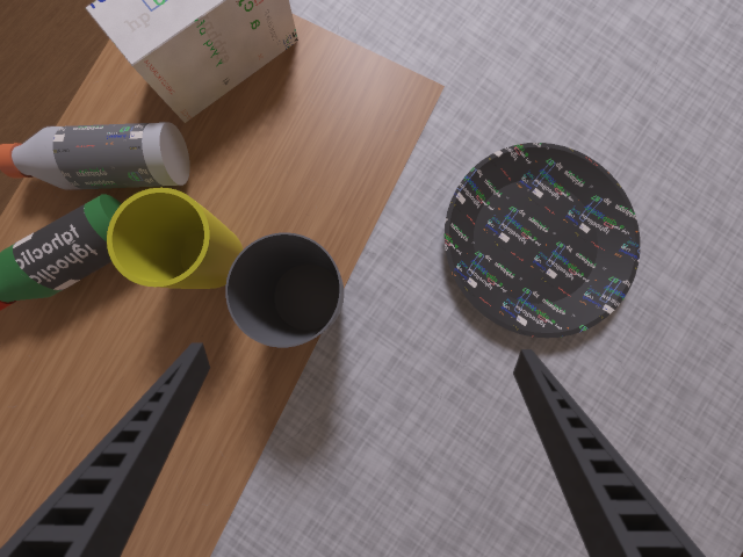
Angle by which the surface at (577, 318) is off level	28 deg
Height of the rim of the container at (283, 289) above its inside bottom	11 cm
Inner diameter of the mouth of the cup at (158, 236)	7 cm
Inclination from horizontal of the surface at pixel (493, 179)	26 deg
